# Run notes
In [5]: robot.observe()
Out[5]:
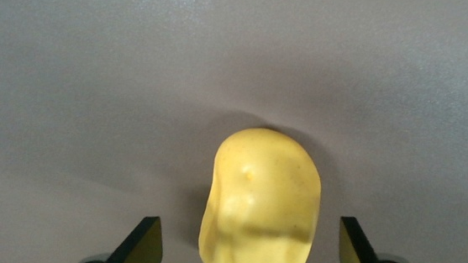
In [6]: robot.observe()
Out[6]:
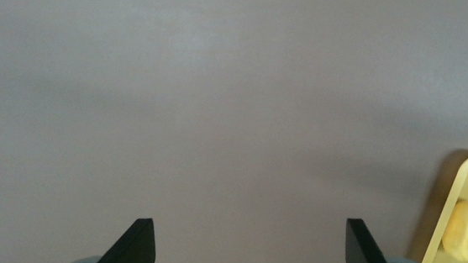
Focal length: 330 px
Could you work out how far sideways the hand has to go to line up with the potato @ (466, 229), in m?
right by 0.299m
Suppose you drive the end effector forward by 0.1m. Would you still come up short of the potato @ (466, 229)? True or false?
true
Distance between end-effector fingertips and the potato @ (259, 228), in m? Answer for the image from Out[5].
around 0.030m
